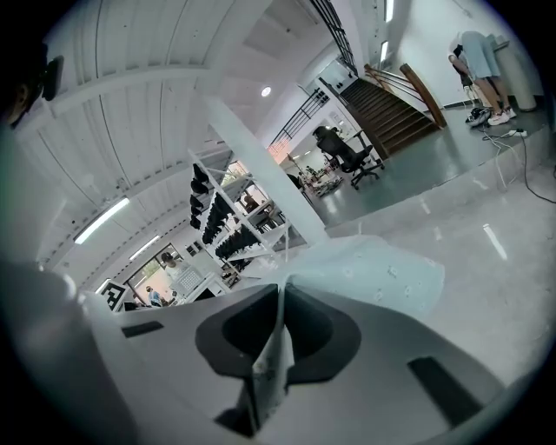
### How far from the camera would you say the spot at (251, 282) is?
2.58 m.

### farther from camera: the spot at (387, 185) or the spot at (187, 139)?
The spot at (187, 139).

### Can you tell me which is farther away, the spot at (266, 221) or the spot at (397, 177)?
The spot at (266, 221).

